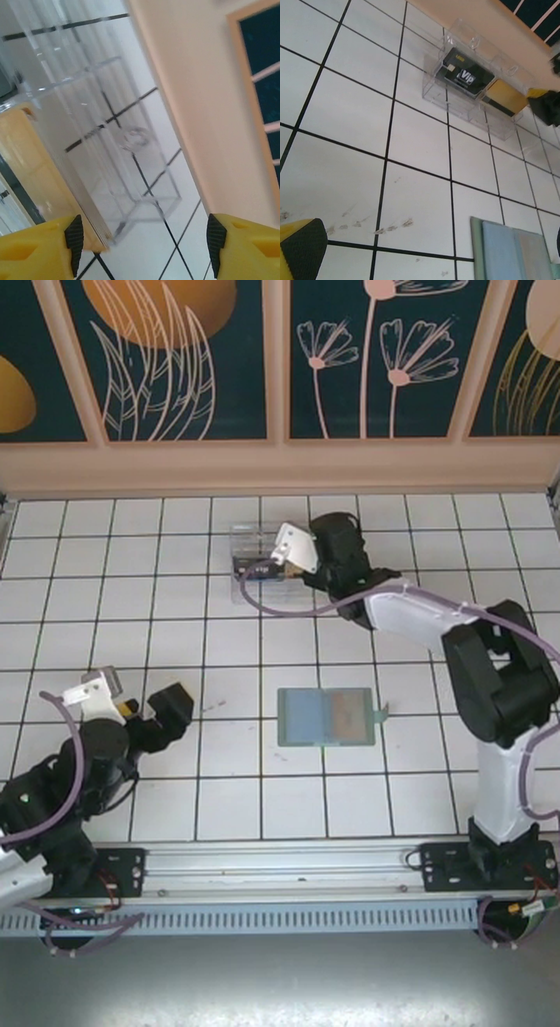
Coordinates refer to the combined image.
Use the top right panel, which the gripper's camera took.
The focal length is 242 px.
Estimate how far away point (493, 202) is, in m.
0.369
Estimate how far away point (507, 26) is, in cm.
60.3
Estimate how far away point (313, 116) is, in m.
0.256
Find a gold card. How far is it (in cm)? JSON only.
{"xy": [506, 96], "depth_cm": 43.6}
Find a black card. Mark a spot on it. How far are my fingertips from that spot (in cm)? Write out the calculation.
Where the fingertips would meet: at (441, 230), depth ≈ 9.4 cm
Black card: at (464, 75), depth ≈ 39.9 cm
Ahead = object depth - fingertip depth = 39.9 - 9.4 = 30.5 cm
Right of the fingertips ≈ 4.1 cm
Down from the fingertips ≈ -14.6 cm
Distance = √(ahead² + right² + down²) = √(30.5² + 4.1² + (-14.6)²) = 34.1 cm
